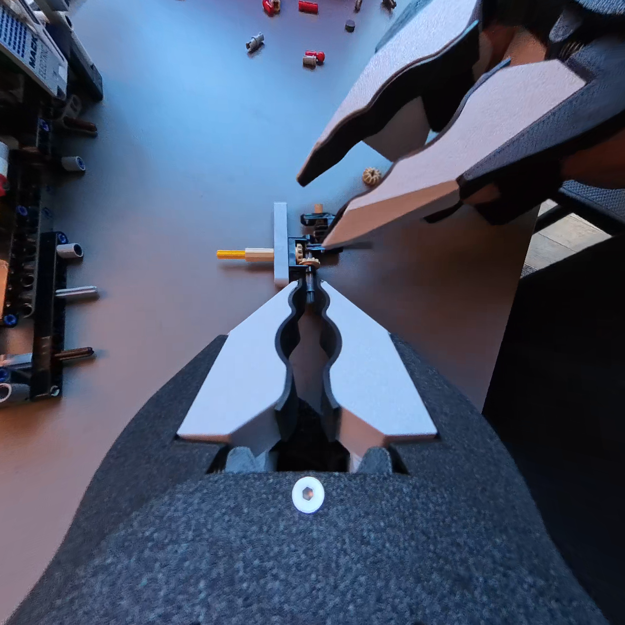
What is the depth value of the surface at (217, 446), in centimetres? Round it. 6
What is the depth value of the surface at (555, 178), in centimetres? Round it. 12
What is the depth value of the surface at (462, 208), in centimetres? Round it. 18
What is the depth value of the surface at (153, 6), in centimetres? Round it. 20
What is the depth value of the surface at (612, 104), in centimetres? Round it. 8
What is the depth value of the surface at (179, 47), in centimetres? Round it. 19
